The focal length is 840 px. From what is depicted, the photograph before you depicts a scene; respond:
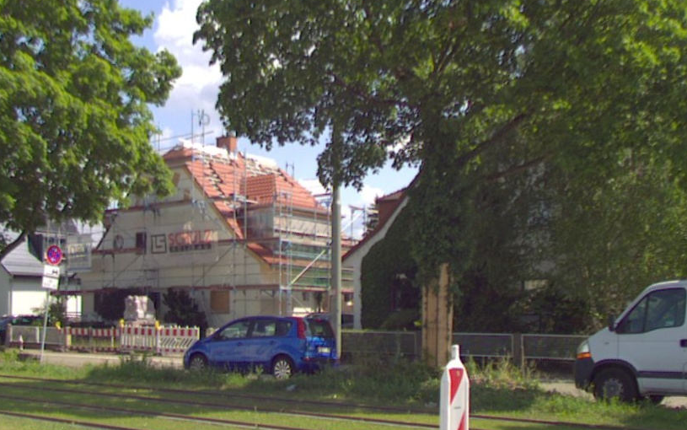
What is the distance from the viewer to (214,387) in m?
17.2

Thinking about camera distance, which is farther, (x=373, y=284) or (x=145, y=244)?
(x=145, y=244)

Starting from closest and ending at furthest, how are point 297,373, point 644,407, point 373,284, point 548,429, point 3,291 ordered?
point 548,429 < point 644,407 < point 297,373 < point 373,284 < point 3,291

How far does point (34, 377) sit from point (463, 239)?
446 inches

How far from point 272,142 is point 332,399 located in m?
6.73

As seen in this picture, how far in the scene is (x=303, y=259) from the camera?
36.8 m

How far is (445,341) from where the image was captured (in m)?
16.7

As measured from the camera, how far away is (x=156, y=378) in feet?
60.5

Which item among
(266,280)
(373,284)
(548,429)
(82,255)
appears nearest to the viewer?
(548,429)

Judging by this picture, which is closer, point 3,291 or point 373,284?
point 373,284

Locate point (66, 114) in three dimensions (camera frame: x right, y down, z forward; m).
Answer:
(-7.76, -2.77, 23.07)

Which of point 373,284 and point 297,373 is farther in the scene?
point 373,284

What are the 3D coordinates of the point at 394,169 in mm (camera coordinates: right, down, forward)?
(1268, -1123, 22161)

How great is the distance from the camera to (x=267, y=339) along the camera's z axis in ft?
62.1

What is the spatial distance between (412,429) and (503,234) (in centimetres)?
1448

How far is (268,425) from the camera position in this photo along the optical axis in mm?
11521

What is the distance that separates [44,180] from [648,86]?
1982 cm

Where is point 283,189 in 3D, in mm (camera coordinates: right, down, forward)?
(-3015, -1219, 41575)

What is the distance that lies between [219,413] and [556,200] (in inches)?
626

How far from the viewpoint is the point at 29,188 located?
2873cm

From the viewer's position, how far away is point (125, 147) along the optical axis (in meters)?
24.8

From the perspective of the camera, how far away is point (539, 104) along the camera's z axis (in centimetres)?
1662

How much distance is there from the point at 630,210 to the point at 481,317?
5379 mm
